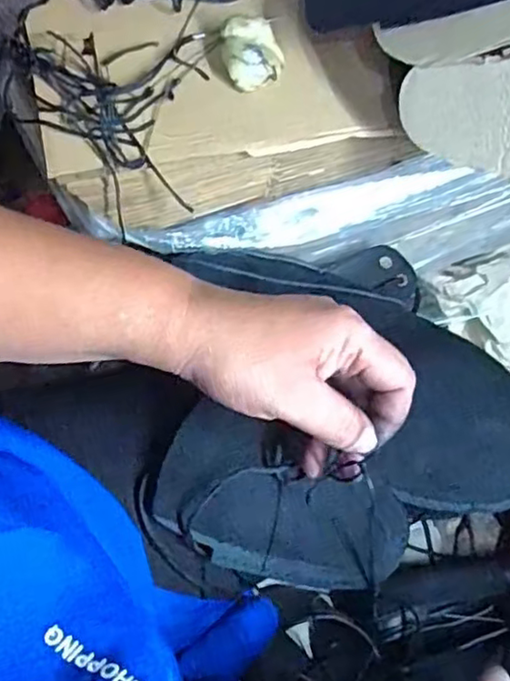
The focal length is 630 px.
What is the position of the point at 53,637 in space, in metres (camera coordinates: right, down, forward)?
(-0.064, 0.094, 0.197)

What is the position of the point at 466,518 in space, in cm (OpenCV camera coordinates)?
(25.6, 21.6, 77.3)

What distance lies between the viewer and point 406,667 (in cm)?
65.5

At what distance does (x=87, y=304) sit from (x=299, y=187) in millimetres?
197

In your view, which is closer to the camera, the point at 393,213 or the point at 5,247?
the point at 5,247

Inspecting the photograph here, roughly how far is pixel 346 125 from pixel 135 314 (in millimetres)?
197

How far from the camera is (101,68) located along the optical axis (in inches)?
14.85

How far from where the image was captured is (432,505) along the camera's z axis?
1.218ft

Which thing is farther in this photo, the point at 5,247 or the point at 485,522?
the point at 485,522

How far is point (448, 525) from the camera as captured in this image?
77.0cm

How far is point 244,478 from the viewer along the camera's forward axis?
0.35 metres

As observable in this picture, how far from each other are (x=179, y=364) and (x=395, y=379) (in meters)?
0.10

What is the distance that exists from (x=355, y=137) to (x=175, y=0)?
144mm

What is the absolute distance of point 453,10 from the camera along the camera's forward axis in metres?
0.33

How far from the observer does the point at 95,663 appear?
19.3cm

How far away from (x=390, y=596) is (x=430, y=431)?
362 millimetres

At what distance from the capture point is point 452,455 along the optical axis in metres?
0.39

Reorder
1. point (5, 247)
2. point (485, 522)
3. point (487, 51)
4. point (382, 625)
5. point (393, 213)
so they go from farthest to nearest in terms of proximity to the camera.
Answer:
point (485, 522) → point (382, 625) → point (393, 213) → point (487, 51) → point (5, 247)

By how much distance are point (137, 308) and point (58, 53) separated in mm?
203

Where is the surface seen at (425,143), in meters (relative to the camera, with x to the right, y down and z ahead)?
(0.096, -0.111, 0.359)

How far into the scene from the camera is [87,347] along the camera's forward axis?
0.28 metres

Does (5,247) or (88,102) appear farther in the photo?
(88,102)

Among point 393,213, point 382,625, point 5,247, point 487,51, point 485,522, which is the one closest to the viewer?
point 5,247
